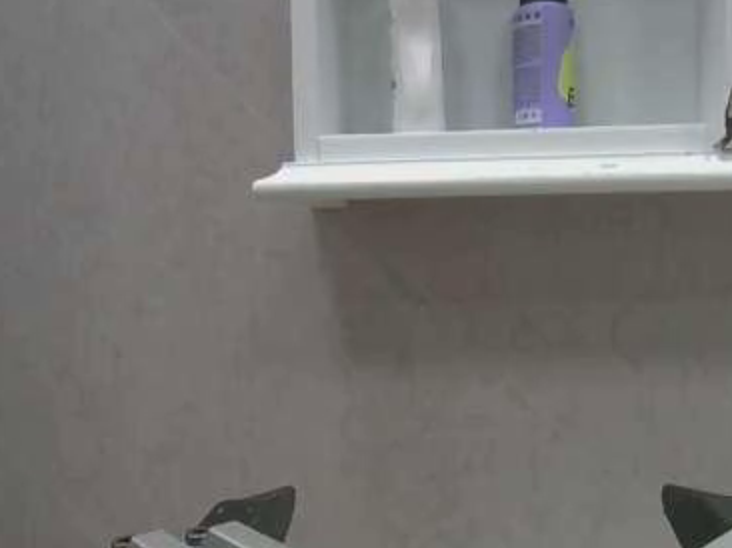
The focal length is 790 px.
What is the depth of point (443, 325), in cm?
63.1
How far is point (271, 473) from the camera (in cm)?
66.3
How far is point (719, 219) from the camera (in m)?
0.594
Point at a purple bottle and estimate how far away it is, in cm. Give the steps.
Position in the image: (545, 71)
Edge pixels: (512, 46), (572, 44)
Size in pixels = √((572 − 512)² + (46 − 44)²) = 60 px
Physical size ≈ 4.2 cm
Depth = focal length × physical size ÷ size in pixels = 790 × 4.2 ÷ 60 = 55.3 cm
